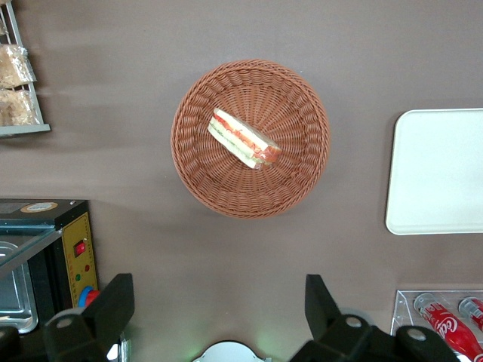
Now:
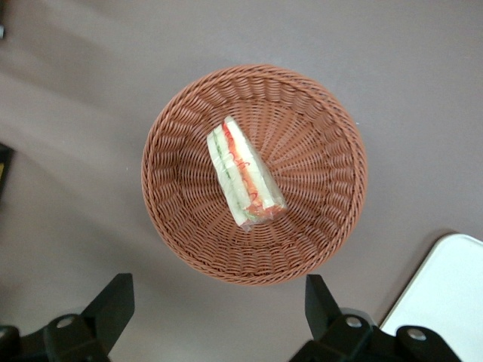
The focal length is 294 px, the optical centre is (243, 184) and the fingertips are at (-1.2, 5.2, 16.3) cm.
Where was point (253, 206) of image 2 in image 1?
[256, 152]
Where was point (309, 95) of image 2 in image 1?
[258, 69]
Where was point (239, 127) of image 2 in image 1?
[225, 112]
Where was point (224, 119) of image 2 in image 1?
[213, 112]
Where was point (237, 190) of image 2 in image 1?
[242, 149]
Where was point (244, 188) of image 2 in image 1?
[246, 145]
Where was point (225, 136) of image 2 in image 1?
[219, 122]
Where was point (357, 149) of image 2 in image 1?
[306, 88]
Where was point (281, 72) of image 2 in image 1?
[234, 63]
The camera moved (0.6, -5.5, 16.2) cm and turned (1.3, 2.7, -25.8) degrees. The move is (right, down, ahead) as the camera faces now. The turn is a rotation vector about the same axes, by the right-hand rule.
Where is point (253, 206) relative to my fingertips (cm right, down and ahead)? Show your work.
Same point in image 1: (256, 152)
Lens distortion: small
Without the rotation = (256, 152) rotated by (-1.3, -2.7, 25.8) degrees = (254, 164)
Shift in y = 164 - 206 = -42 px
Pixels from centre = 164 - 184 = -20 px
Depth = (focal length * move down - pixels from centre * move ahead) / shift = (294 * (-5.5) - (-20) * 16.2) / (-42) = (-1617 - (-324)) / (-42) = -1293 / (-42) = 30.8 cm
Right of the camera = (x - centre x) * depth / focal length = (253 - 243) * 30.8 / 294 = 1.0 cm
Down from the camera = (y - centre y) * depth / focal length = (206 - 184) * 30.8 / 294 = 2.3 cm
From the fingertips = (right, down, depth) - fingertips = (1.0, 2.3, 30.8) - (-1.2, 5.2, 16.3) = (2.2, -2.9, 14.5) cm
Between the fingers? no
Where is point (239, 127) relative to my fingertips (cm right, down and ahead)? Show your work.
Same point in image 1: (225, 112)
Lens distortion: small, but the shift is too small to rely on once the turn is undone
Depth by eye ≈ 37.8 cm
Right of the camera = (x - centre x) * depth / focal length = (239 - 243) * 37.8 / 294 = -0.5 cm
Down from the camera = (y - centre y) * depth / focal length = (127 - 184) * 37.8 / 294 = -7.3 cm
From the fingertips = (right, down, depth) - fingertips = (-0.5, -7.3, 37.8) - (-1.2, 5.2, 16.3) = (0.7, -12.5, 21.5) cm
Between the fingers? no
